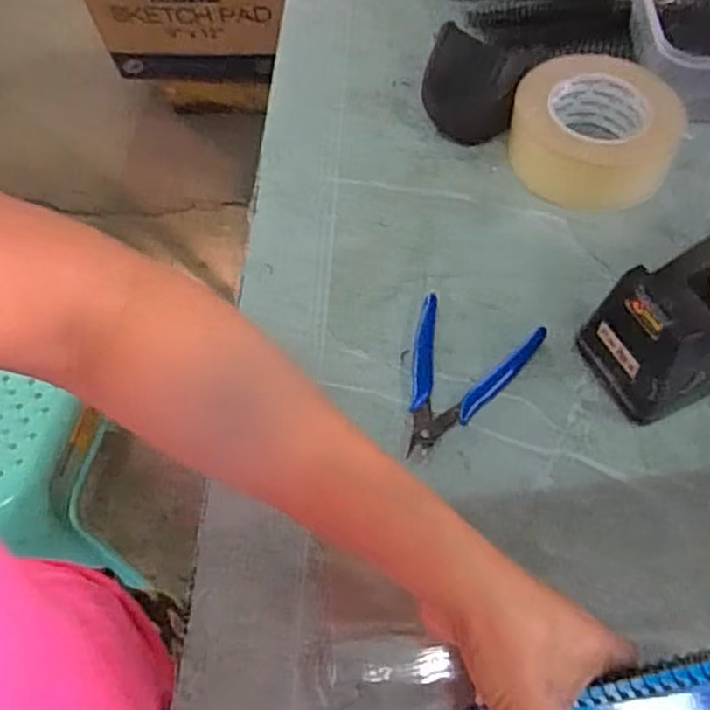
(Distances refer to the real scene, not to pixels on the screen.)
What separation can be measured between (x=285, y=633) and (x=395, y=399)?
0.157 metres

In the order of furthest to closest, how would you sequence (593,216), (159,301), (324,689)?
1. (593,216)
2. (324,689)
3. (159,301)

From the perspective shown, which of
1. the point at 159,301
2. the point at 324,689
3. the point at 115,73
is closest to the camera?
the point at 159,301

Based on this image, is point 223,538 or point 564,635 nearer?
point 564,635

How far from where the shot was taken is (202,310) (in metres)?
0.299

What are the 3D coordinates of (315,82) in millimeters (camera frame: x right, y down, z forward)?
(-36, -254, 646)

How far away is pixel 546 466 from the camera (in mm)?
431

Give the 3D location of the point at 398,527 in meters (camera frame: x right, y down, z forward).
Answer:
(0.019, 0.073, 0.292)

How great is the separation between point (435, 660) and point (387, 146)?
1.324 ft

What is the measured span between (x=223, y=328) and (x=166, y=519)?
111.6 cm

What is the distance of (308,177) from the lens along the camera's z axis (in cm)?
57.5

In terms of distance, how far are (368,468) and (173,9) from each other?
1.595 m

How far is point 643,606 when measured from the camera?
15.15 inches

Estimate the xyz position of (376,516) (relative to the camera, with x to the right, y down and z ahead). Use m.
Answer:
(0.009, 0.068, 0.294)

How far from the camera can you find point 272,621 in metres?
0.395

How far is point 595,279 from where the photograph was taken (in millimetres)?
505

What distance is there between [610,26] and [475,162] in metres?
0.239

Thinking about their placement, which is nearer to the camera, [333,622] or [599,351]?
[333,622]

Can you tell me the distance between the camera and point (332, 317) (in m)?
0.500

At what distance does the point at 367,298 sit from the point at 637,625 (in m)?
0.275

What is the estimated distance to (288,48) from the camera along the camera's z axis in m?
0.677

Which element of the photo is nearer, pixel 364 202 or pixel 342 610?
pixel 342 610

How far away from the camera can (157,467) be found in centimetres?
131.8
